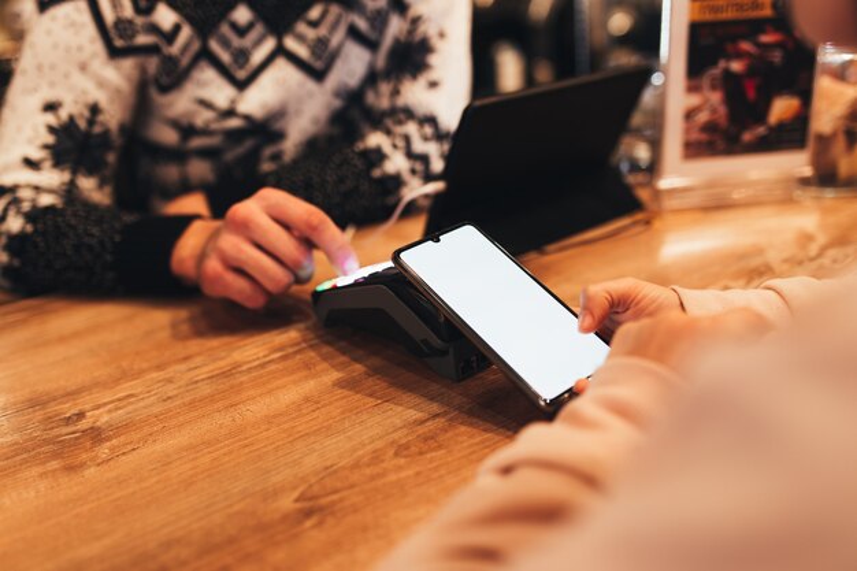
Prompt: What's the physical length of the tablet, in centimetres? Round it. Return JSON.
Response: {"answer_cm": 23}

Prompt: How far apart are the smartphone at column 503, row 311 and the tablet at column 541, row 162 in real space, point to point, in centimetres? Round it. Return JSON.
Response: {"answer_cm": 24}

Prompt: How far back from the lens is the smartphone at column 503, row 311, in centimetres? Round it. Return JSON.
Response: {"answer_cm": 77}

